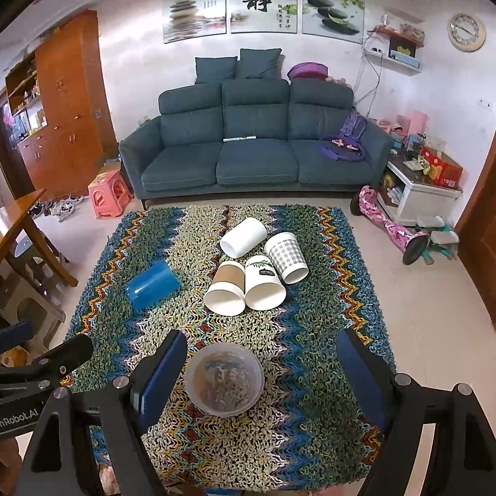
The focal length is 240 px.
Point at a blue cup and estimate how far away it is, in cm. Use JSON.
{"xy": [152, 284], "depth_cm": 40.0}
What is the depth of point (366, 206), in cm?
151.1
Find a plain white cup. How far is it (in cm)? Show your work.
Position in the image: (243, 237)
Edge pixels: (224, 252), (262, 223)
Apparent span = √((262 − 224)² + (252 − 223)²) = 48 px
Actual span ≈ 10.2 cm
Distance = focal length × actual span / apparent span = 240 × 10.2 / 48 = 51.0 cm
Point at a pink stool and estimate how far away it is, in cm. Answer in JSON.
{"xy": [110, 193], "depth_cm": 156.3}
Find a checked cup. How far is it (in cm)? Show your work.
Position in the image: (287, 256)
Edge pixels: (275, 235), (300, 281)
Apparent span = √((300 − 275)² + (281 − 235)²) = 52 px
Actual span ≈ 10.2 cm
Distance = focal length × actual span / apparent span = 240 × 10.2 / 52 = 47.1 cm
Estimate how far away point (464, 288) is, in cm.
122.3
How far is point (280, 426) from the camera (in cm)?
29.0
